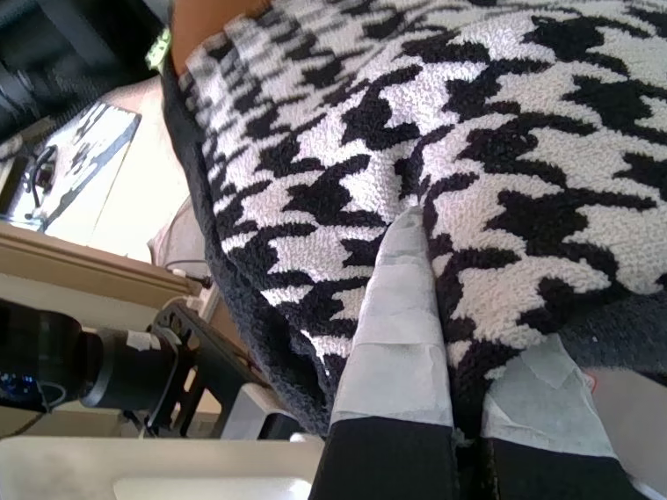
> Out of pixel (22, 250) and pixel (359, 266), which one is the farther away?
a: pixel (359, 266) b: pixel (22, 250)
b: pixel (22, 250)
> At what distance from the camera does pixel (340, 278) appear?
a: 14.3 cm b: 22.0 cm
a: 14.3 cm
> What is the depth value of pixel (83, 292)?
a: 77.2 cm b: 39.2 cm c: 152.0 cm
c: 152.0 cm
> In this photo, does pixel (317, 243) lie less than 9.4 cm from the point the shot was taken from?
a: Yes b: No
b: No
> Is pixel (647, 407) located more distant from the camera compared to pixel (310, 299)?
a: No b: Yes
b: Yes
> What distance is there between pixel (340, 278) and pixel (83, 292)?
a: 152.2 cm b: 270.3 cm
a: 152.2 cm
